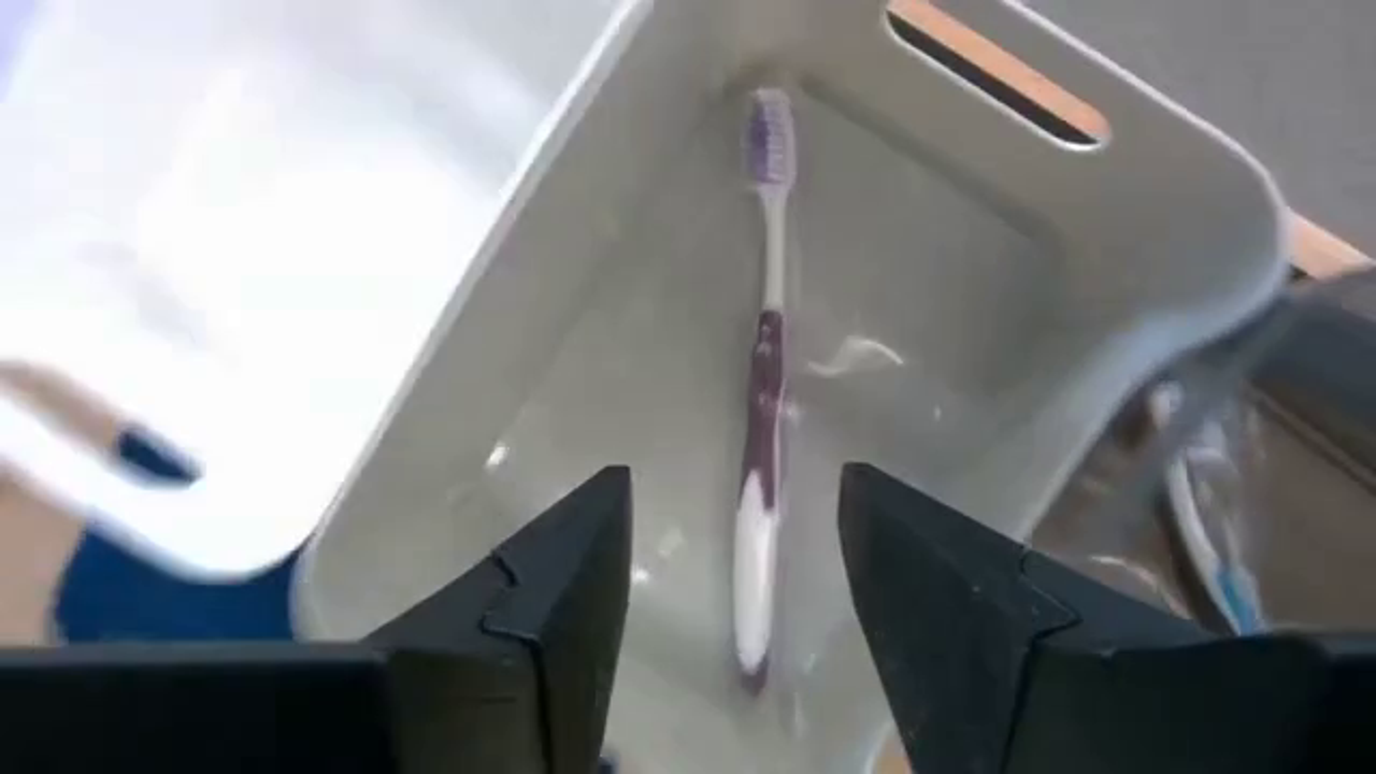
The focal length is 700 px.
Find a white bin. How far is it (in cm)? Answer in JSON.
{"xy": [1020, 265], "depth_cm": 21.2}
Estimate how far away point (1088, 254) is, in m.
0.19
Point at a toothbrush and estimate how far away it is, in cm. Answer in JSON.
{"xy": [770, 153], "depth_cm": 20.6}
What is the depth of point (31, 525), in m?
0.24
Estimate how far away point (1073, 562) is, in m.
0.22
